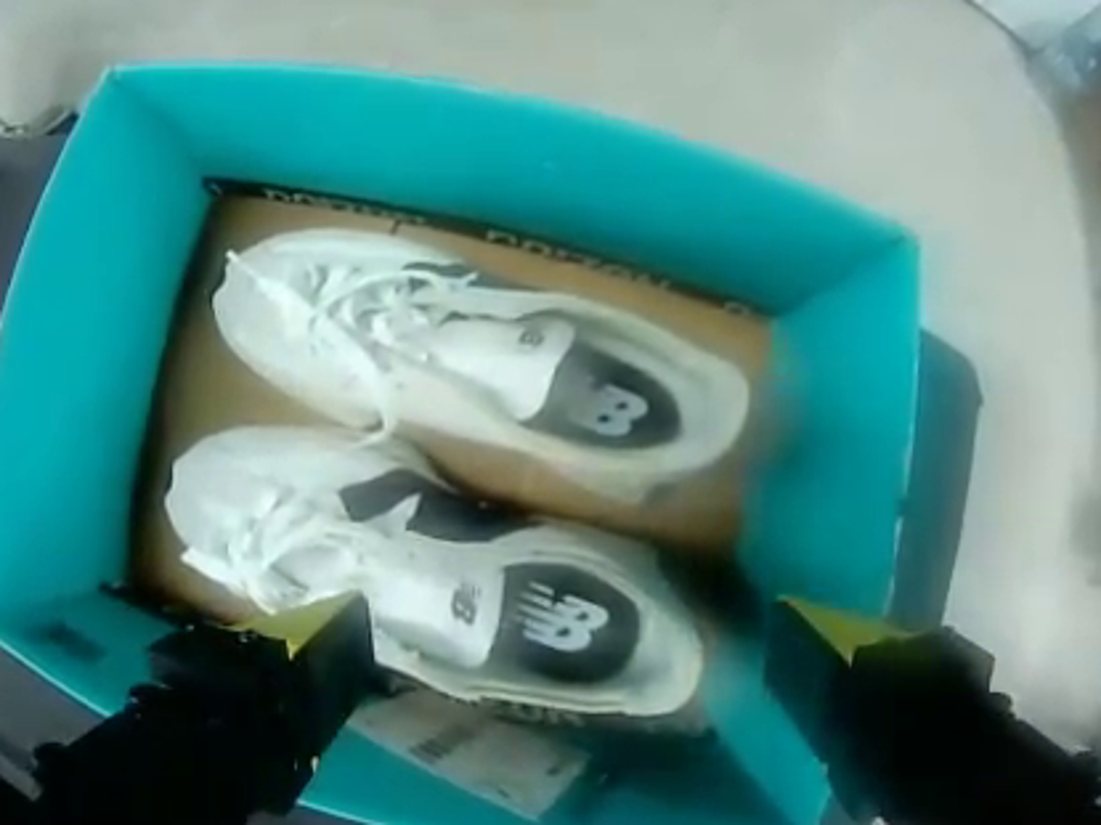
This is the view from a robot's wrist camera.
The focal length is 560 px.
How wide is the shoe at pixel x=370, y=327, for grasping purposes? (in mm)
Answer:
70 millimeters
